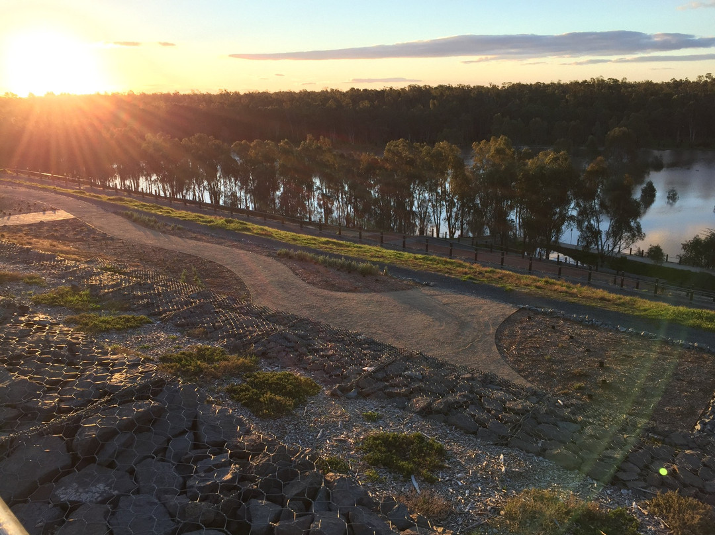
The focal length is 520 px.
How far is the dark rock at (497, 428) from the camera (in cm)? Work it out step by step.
Edge pixels: (489, 422), (509, 435)
Actual span ≈ 36.8 cm
Apparent span = √((509 - 489)² + (435 - 422)²) = 24 px
Distance from the camera = focal length · actual span / apparent span = 520 · 36.8 / 24 = 797.3 cm
